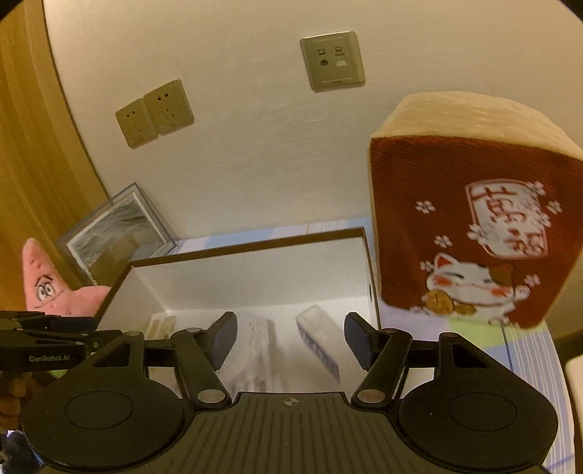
sensor-to-point at (434, 47) distance (mm)	283
the point at (292, 38) camera distance (mm)	319
nearer to lens (the point at (299, 93) / the point at (373, 197))	point at (373, 197)
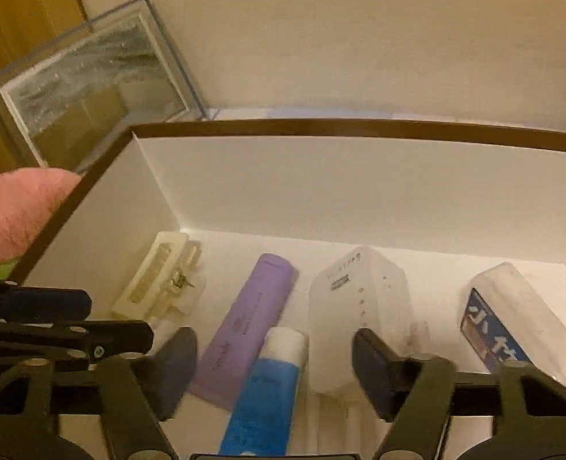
sensor-to-point at (261, 445) distance (mm)	229
the point at (443, 242) camera distance (mm)	303
nearer to lens (the point at (202, 398) / the point at (39, 205))	point at (202, 398)
